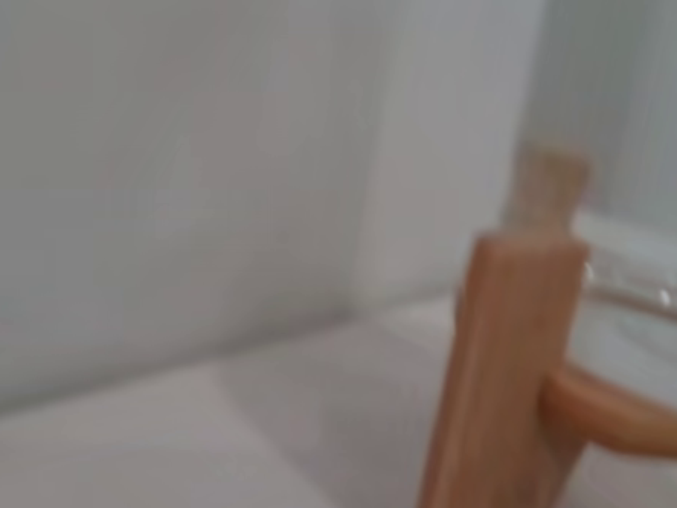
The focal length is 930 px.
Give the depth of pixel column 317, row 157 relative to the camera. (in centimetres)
45.4 centimeters.

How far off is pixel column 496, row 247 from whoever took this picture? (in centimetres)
23.3 centimeters.

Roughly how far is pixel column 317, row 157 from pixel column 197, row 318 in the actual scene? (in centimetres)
9.7 centimeters.

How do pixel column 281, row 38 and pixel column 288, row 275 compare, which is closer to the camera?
Pixel column 281, row 38.

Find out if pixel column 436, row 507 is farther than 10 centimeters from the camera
Yes.

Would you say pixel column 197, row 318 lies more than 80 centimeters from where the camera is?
No.

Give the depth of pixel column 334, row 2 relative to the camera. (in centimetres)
41.3 centimeters.

